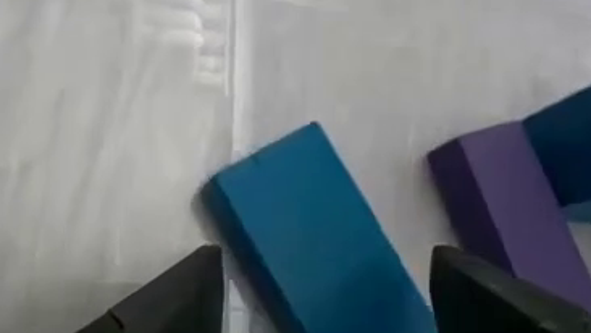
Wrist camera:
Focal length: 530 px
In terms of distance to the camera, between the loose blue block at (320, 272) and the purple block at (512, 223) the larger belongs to the purple block.
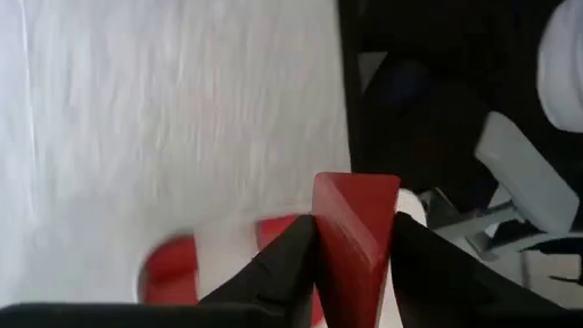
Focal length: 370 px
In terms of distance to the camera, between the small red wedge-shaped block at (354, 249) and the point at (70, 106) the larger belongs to the point at (70, 106).
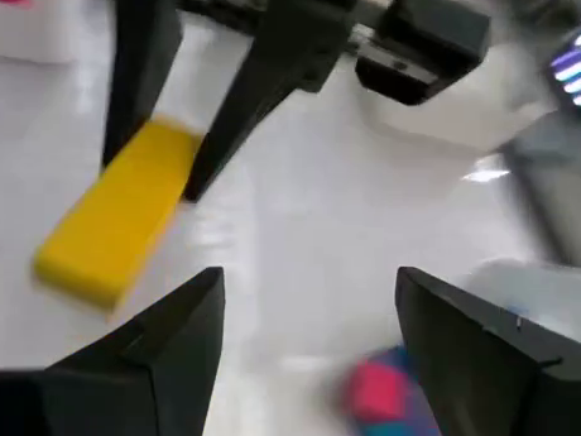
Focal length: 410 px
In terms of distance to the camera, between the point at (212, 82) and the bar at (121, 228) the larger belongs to the point at (212, 82).
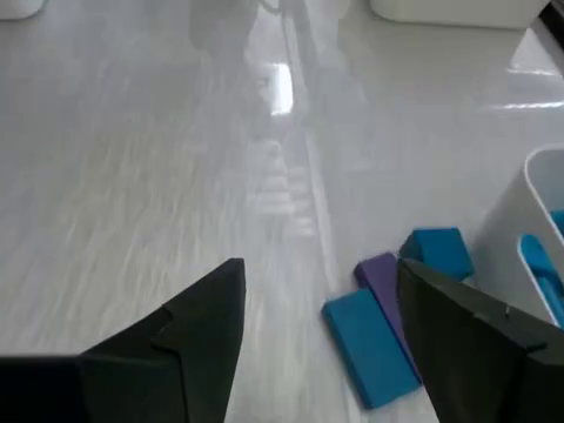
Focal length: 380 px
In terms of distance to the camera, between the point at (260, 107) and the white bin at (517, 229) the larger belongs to the point at (260, 107).
